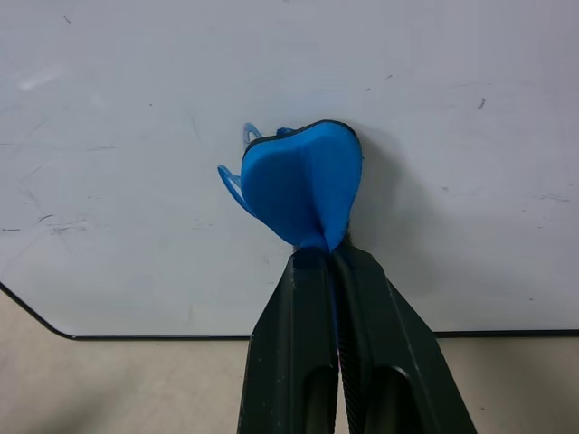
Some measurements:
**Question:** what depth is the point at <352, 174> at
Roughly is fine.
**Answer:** About 8 centimetres.

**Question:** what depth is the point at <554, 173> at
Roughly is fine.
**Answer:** About 9 centimetres.

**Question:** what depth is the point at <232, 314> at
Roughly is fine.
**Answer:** About 14 centimetres.

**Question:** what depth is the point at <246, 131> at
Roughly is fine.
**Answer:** About 9 centimetres.

